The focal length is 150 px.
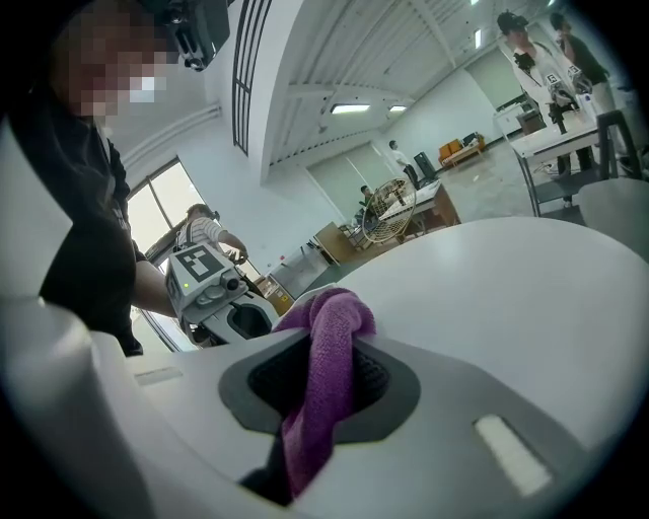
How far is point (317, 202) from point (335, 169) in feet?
4.241

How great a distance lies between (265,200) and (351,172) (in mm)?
2704

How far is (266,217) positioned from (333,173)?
7.436 ft

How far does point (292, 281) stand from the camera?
9.258 feet

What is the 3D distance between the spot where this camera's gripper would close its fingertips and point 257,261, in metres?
3.023

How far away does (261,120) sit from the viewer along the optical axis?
1.592m

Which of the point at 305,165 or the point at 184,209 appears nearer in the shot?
the point at 184,209

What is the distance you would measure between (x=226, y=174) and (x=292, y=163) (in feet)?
5.169

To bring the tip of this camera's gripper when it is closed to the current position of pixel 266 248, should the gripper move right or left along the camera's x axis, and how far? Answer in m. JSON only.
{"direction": "left", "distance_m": 1.137}

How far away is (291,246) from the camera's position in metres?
3.158

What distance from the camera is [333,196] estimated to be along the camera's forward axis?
3830 millimetres

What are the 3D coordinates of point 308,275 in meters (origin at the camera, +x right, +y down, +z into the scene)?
(-0.286, 0.376, 2.962)

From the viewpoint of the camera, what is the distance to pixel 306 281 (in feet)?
9.580

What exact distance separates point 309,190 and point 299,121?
5.119ft

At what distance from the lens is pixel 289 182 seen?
131.97 inches

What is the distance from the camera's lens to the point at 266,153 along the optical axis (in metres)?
2.190

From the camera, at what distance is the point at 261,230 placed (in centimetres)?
297.3

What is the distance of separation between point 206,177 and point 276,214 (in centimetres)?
179.2

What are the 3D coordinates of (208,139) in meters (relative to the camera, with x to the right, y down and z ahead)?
(-2.742, -2.787, 2.601)

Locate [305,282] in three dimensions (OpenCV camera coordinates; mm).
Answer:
(-340, 507, 2909)

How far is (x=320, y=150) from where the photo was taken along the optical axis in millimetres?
3794

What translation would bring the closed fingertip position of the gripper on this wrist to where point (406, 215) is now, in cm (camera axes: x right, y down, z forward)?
(74.2, -41.5, 113.6)

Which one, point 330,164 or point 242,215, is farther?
point 330,164

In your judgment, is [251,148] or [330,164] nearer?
[251,148]
